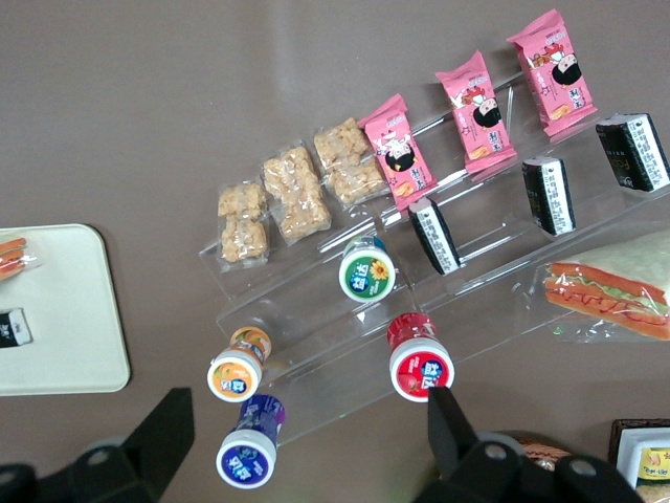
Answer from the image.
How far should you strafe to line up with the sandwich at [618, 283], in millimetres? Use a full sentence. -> The TCP must translate sideways to align with the sandwich at [618, 283], by 242 mm to the right.
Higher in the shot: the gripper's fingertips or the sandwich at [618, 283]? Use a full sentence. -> In the shot, the sandwich at [618, 283] appears higher than the gripper's fingertips.
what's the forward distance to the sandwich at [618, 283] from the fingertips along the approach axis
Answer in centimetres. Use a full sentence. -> Projected onto the approach axis, the distance from the fingertips to the sandwich at [618, 283] comes to 18.3 cm.
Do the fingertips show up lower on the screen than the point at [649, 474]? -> No.
